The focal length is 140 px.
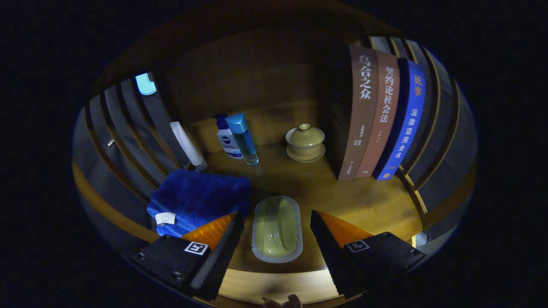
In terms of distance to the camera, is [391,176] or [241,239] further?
[391,176]

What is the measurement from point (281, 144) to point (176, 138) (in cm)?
27.6

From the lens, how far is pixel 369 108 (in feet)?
0.45

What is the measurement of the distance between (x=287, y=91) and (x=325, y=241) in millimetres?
302

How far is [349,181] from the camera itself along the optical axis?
0.800 ft

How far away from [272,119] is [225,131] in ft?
0.37

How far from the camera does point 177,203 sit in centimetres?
18.5

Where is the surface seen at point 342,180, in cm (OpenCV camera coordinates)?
(12.7, 4.7, 24.8)

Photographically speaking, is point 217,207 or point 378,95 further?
point 217,207

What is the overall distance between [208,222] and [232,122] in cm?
19.2

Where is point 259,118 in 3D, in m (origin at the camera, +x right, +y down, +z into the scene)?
(-0.042, -0.112, 0.319)

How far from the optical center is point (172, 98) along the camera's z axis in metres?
0.26

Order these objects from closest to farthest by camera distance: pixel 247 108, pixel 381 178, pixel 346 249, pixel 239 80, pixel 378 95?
pixel 346 249 < pixel 378 95 < pixel 381 178 < pixel 239 80 < pixel 247 108

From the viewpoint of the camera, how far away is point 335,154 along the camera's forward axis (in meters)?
0.26

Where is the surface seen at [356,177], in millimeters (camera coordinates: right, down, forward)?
(157, 40, 244)

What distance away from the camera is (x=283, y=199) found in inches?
7.72

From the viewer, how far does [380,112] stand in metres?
0.14

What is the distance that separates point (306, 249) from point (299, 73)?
0.36 m

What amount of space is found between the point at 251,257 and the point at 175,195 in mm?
176

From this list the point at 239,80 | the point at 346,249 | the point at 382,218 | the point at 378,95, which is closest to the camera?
the point at 346,249

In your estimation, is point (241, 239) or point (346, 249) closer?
point (346, 249)

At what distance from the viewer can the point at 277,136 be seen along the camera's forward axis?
35.6 centimetres

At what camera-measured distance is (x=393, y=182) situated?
0.692ft
